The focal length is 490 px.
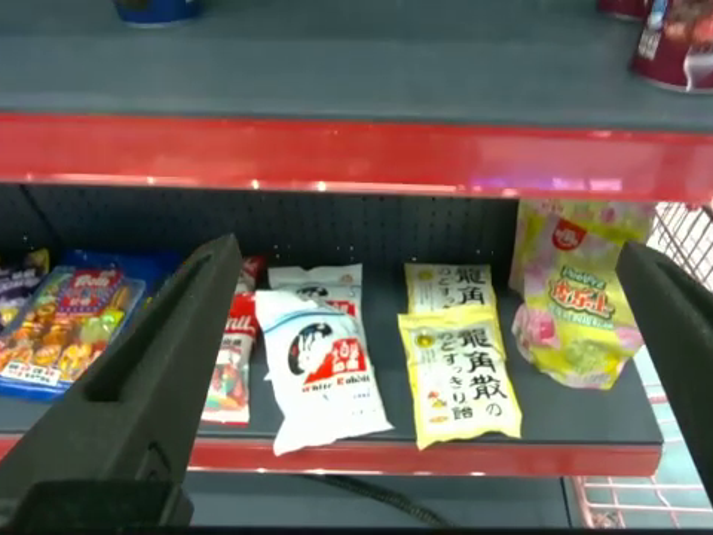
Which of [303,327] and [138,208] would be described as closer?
[303,327]

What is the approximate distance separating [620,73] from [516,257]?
376 millimetres

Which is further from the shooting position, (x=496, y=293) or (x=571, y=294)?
(x=496, y=293)

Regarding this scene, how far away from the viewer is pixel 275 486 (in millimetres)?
907

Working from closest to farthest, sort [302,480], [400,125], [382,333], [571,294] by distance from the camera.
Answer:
[400,125] → [571,294] → [382,333] → [302,480]

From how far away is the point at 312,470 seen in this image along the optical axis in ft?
1.911

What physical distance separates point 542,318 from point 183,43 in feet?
1.559

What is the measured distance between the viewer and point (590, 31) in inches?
15.06

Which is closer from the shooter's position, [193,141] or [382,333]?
[193,141]

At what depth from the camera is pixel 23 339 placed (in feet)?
2.201

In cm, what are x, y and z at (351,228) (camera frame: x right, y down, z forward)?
(-0.6, -5.6, 71.8)

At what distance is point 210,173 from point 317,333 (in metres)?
0.335

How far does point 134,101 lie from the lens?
0.311m

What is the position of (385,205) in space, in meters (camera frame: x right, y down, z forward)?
(0.042, -0.085, 0.685)

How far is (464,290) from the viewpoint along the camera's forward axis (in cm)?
69.4

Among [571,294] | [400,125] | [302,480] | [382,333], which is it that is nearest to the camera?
[400,125]

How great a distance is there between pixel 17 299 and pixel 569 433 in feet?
2.555

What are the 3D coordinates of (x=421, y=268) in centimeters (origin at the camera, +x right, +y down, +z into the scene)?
(9.9, 0.2, 73.4)

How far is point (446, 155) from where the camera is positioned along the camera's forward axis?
28.5cm

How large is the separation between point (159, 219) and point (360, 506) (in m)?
0.596

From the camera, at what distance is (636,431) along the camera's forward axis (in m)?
0.561

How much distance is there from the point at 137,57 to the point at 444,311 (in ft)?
1.534

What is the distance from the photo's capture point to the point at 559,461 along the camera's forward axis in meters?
0.563
